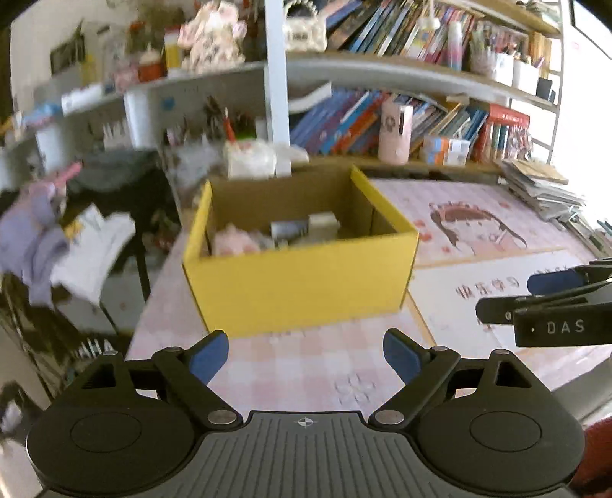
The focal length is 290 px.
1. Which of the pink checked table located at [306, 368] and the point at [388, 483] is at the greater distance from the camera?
The pink checked table located at [306, 368]
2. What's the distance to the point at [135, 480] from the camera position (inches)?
1.4 in
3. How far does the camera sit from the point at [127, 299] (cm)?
101.2 cm
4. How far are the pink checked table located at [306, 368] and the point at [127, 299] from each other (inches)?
40.7 in
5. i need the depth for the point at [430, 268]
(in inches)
16.7 in
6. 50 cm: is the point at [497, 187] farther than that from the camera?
Yes
